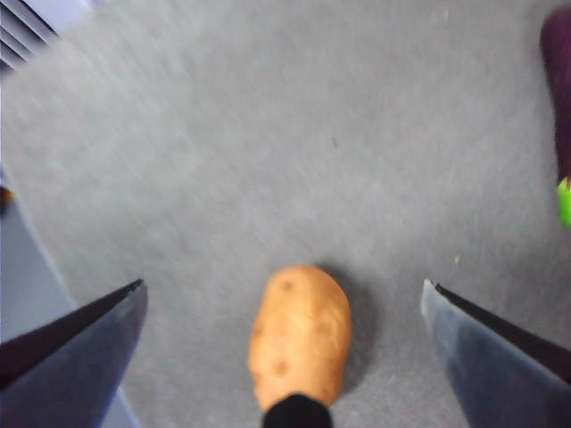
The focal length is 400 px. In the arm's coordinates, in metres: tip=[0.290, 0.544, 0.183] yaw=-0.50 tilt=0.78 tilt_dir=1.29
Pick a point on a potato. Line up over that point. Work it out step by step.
Potato: at (301, 337)
Spot straight below the gripper: (328, 326)
Offset right in the picture ≈ -0.015 m
Offset up in the picture ≈ -0.007 m
Picture right, in the arm's axes = (cos(yaw), sin(yaw)) = (cos(-0.50), sin(-0.50)) = (0.878, -0.479)
Picture up, in the arm's axes = (-sin(yaw), cos(yaw)) = (0.479, 0.878)
Move = offset right * picture right + offset up * picture up = -0.015 * (0.878, -0.479) + (-0.007) * (0.479, 0.878) = (-0.017, 0.001) m
Target = tip + move = (0.290, 0.544) + (-0.017, 0.001) = (0.273, 0.545) m
Length of the move = sqrt((-0.017)^2 + 0.001^2) = 0.017 m
Lined up already (within 0.02 m)? 0.017 < 0.02, so yes
